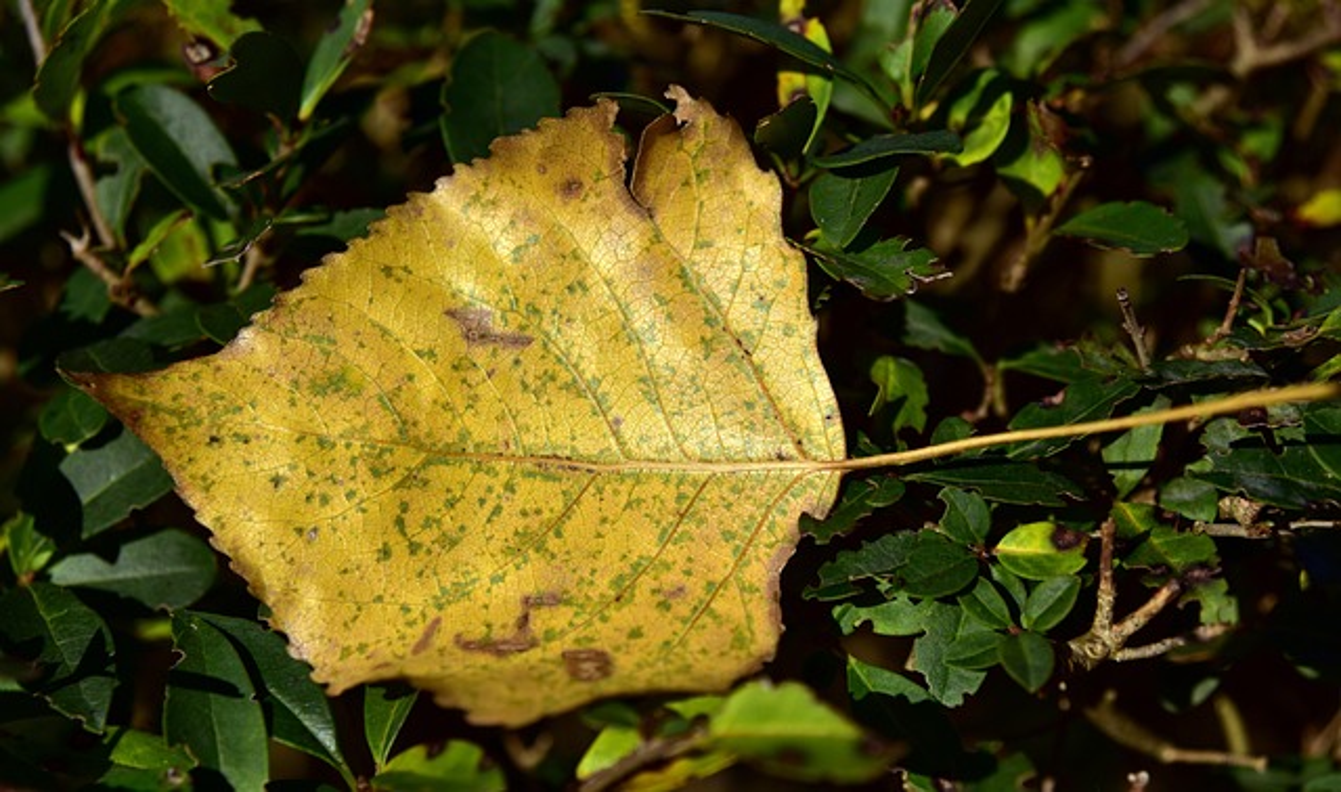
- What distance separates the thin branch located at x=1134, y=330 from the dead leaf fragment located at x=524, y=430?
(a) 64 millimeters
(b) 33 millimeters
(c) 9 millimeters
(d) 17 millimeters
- a
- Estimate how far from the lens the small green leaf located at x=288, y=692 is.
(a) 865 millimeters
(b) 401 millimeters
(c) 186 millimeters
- c
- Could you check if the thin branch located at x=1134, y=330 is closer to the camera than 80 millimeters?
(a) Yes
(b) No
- b
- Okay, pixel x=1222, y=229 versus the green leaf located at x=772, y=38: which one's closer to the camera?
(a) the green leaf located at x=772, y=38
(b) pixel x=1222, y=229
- a
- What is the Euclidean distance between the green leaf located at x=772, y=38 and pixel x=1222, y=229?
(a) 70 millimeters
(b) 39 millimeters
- a
